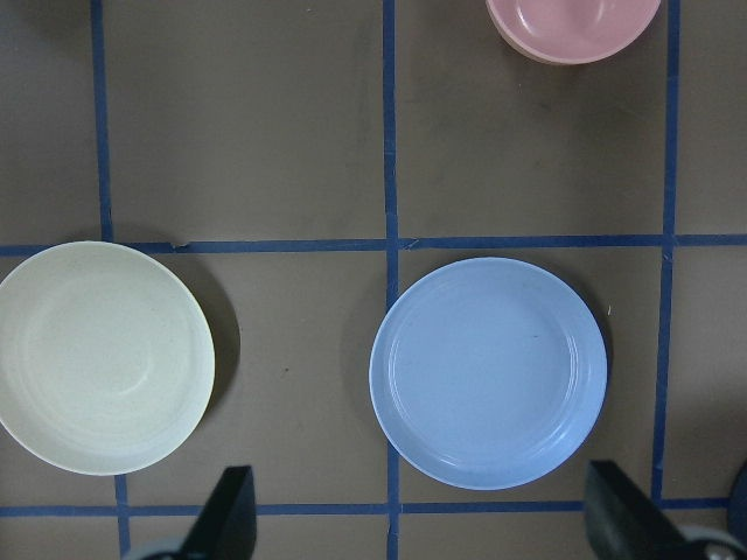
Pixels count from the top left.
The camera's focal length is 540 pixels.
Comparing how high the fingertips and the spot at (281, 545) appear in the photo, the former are higher.
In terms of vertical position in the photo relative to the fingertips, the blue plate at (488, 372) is further up.
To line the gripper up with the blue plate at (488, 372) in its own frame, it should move 8.6 cm right and 5.9 cm down.
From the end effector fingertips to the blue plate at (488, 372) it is 33.1 cm.
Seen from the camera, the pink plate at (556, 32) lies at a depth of 44.5 cm.
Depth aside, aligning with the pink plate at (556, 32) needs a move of 13.5 cm right and 22.8 cm up.
